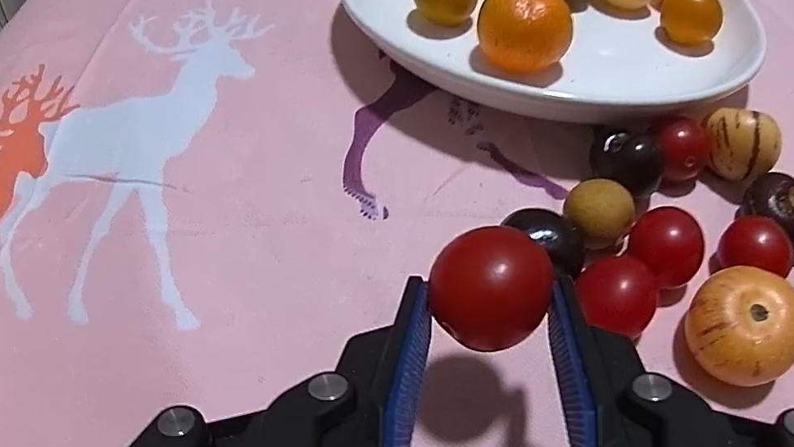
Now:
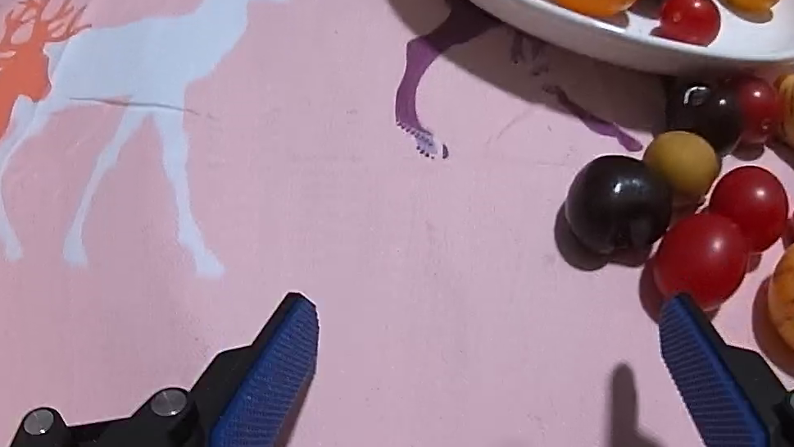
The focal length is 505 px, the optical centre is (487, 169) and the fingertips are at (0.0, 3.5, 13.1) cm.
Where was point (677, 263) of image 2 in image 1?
[586, 302]
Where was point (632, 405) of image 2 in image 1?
[523, 422]
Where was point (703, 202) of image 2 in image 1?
[622, 243]
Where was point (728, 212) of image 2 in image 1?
[640, 253]
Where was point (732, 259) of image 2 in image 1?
[640, 297]
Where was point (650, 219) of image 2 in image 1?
[560, 264]
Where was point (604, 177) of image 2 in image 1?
[517, 230]
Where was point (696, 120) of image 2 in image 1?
[616, 166]
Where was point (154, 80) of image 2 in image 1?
[137, 158]
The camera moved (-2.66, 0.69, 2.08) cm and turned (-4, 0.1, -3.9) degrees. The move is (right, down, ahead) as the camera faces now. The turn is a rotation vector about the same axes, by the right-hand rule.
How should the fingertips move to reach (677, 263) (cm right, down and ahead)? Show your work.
Same point in image 1: (586, 302)
Lens distortion: too large to triangulate
Estimated depth ≈ 13.5 cm
Right of the camera ≈ 5.4 cm
Down from the camera ≈ 2.7 cm
Offset = (right, down, depth) - fingertips = (5.4, 2.7, 13.5) - (0.0, 3.5, 13.1) = (5.4, -0.8, 0.4) cm
Between the fingers? no
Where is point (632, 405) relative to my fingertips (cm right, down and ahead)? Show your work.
Same point in image 1: (523, 422)
Lens distortion: too large to triangulate
Estimated depth ≈ 12.6 cm
Right of the camera ≈ 4.1 cm
Down from the camera ≈ 6.6 cm
Offset = (right, down, depth) - fingertips = (4.1, 6.6, 12.6) - (0.0, 3.5, 13.1) = (4.1, 3.1, -0.5) cm
Between the fingers? no
